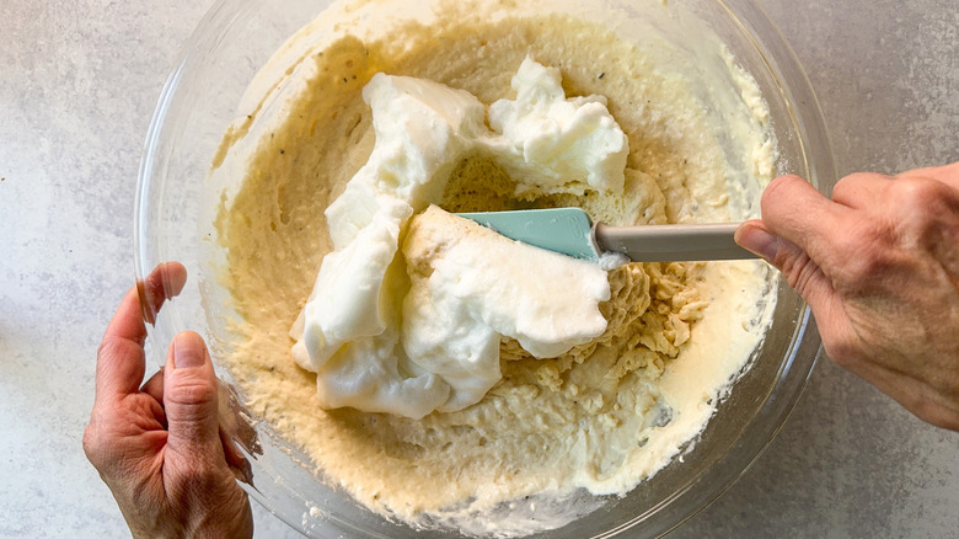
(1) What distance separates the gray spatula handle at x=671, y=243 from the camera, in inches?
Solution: 16.2
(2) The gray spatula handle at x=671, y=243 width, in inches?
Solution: 0.7
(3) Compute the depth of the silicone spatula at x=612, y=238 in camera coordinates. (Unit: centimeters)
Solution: 43.8
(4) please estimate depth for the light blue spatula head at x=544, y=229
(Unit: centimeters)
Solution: 46.5
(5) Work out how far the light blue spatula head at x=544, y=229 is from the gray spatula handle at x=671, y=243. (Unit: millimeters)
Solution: 79
